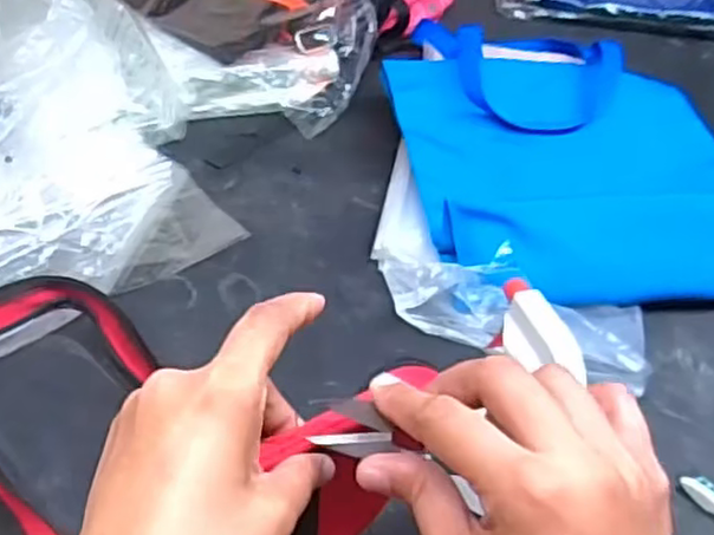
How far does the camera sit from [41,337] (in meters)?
0.609

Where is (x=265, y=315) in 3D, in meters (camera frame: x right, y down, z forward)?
(-0.034, 0.018, 0.281)

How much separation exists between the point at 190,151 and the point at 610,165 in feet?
1.464

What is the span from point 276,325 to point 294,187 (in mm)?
557

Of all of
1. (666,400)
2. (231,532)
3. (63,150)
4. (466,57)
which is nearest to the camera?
(231,532)

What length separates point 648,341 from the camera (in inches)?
28.73

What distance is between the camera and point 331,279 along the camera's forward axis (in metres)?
0.731

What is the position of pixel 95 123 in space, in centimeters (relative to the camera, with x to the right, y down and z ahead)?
(-29.7, -16.4, 84.3)

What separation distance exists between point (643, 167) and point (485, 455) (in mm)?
703

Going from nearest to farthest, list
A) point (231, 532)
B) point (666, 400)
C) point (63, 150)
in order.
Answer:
point (231, 532)
point (666, 400)
point (63, 150)

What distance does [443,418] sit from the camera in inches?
10.32

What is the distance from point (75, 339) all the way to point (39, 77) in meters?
0.312

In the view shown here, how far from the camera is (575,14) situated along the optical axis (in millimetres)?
1183

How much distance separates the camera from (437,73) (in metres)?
0.896

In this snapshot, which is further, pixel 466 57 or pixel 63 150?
pixel 466 57

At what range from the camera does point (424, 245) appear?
2.487ft

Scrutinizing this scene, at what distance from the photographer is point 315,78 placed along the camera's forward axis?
3.044ft

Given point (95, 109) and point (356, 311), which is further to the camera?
point (95, 109)

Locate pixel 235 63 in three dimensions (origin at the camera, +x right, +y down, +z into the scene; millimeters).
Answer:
(-140, -234, 877)

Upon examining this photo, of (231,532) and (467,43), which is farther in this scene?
(467,43)

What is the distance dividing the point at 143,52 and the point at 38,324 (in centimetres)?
43.1

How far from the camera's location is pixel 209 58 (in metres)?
0.883

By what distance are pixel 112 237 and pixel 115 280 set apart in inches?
2.33
